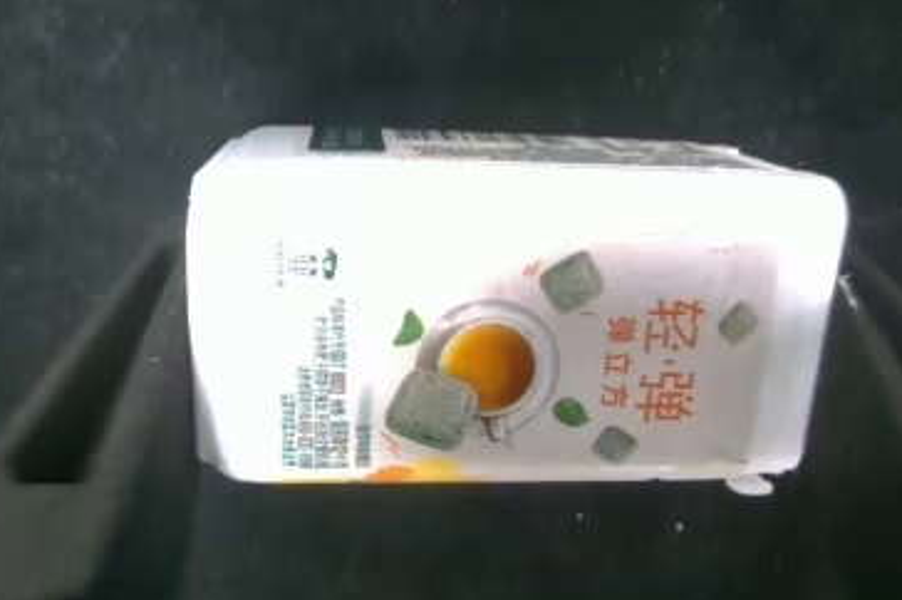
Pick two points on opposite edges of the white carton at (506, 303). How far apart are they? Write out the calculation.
Physical size ≈ 7.6 cm
Edge pixels: (189, 303), (826, 303)
Size in the image = 826 - 189 = 637 px
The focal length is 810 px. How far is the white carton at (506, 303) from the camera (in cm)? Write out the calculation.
Depth = focal length · physical size / size in the image = 810 · 7.6 / 637 = 9.7 cm
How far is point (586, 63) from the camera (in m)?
0.129
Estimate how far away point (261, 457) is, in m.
0.095
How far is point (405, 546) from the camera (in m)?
0.152
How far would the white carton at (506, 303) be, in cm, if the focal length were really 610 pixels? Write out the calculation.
Depth = focal length · physical size / size in the image = 610 · 7.6 / 637 = 7.3 cm
